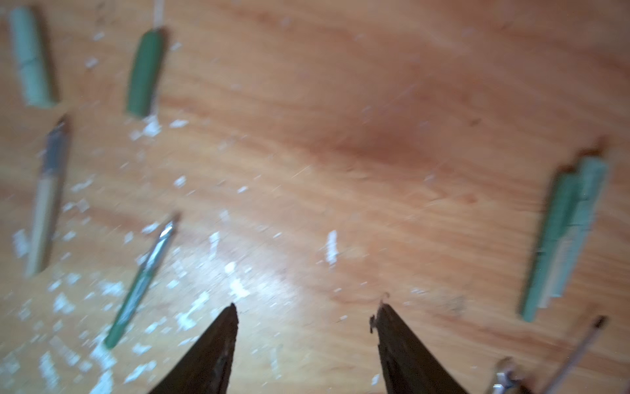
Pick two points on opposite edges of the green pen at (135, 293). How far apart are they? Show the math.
Actual size ~ 12.7 cm
Endpoints: (108, 348), (174, 217)
Apparent size = sqrt((174 - 108)**2 + (348 - 217)**2) = 147 px
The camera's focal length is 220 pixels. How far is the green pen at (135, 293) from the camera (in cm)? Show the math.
Depth = focal length * actual size / apparent size = 220 * 12.7 / 147 = 19.0 cm
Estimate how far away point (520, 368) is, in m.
0.232
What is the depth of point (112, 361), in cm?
20.1
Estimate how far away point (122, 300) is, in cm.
19.3
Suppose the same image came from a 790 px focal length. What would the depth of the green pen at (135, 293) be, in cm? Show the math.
Depth = focal length * actual size / apparent size = 790 * 12.7 / 147 = 68.3 cm
